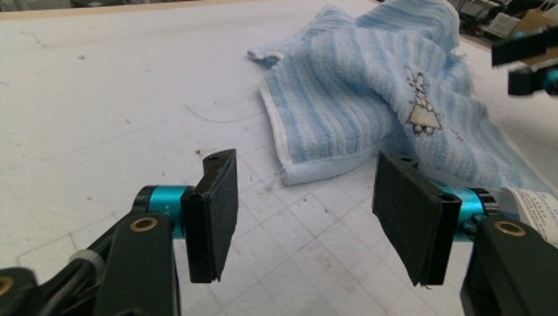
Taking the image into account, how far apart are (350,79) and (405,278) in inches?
5.30

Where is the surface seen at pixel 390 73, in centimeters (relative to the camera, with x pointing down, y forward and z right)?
(-6.0, 20.2, 7.9)

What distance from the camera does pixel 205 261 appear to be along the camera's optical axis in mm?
72

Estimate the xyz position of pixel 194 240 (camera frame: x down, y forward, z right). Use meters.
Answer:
(0.021, 0.072, -0.021)

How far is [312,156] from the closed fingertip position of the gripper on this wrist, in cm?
7.9

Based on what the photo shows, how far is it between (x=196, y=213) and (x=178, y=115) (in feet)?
0.517

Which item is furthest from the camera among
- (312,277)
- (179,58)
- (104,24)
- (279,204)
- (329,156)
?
(104,24)

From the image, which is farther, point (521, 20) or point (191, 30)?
point (521, 20)

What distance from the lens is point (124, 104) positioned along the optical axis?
20.9 cm

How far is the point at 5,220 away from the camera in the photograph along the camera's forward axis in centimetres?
13.4

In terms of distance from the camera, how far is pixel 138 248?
5.8 centimetres

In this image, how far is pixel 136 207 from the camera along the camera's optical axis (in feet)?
0.249

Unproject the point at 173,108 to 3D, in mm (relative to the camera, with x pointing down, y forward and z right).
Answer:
(-37, 216, -80)

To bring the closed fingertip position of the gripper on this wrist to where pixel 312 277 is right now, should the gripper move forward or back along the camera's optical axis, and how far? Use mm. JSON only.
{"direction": "forward", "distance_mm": 26}

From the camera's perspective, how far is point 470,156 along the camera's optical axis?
0.596 ft

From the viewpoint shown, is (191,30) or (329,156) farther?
(191,30)

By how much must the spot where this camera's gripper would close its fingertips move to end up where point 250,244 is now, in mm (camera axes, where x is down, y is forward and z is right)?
(37, 33, -24)

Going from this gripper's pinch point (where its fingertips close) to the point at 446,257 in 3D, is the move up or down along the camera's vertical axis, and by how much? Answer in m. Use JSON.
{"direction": "down", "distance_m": 0.018}

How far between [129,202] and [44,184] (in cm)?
4.6

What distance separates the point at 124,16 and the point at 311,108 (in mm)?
255

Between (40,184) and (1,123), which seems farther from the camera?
(1,123)

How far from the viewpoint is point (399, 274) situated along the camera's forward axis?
149 mm

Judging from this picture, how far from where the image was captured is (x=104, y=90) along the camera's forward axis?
21.8 centimetres

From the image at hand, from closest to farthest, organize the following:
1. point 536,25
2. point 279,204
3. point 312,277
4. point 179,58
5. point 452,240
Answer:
point 452,240
point 312,277
point 279,204
point 179,58
point 536,25

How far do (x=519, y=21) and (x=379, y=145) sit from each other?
10.713 feet

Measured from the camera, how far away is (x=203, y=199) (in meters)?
0.070
